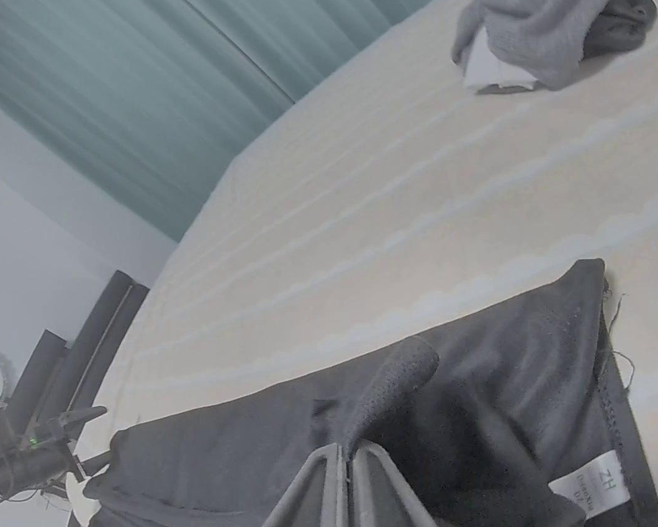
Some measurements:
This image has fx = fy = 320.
The point at [239, 456] sits 22.0 centimeters from the camera.
The point at [48, 248] lies at roughly 183.3 centimeters from the camera.
The estimated depth of the point at [68, 288] from the camera is 189.5 centimeters.
Looking through the camera, the point at [606, 467] is about 7.9 centimeters away.
Out of the point at [513, 156] and the point at [558, 345], the one further from the camera is the point at [513, 156].
The point at [499, 29] sits 21.9 centimeters from the camera.
